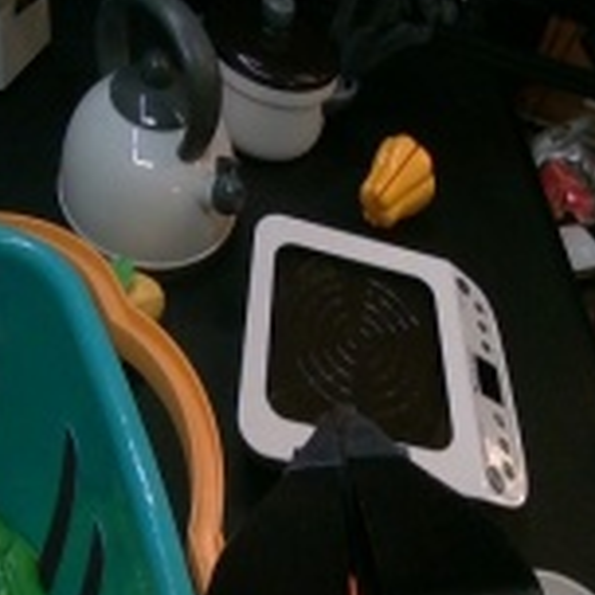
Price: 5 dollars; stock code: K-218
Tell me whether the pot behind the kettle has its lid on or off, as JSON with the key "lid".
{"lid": "on"}
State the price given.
5 dollars
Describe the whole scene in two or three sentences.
A white-framed portable cooktop with a dark plate sits on a black surface, with the dark jaws of a gripper in front of it. A pale kettle with a grey handle and a pot with a dark lid stand behind it, and a ridged yellow-orange object lies nearby. On the left is part of a teal basket with an orange handle, and some clutter is visible at the right edge.
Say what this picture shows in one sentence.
A gripper reaches over a dark surface holding a portable cooktop, a kettle, a lidded pot, a yellow-orange ridged object and a teal basket.
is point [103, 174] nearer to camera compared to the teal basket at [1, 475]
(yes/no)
No
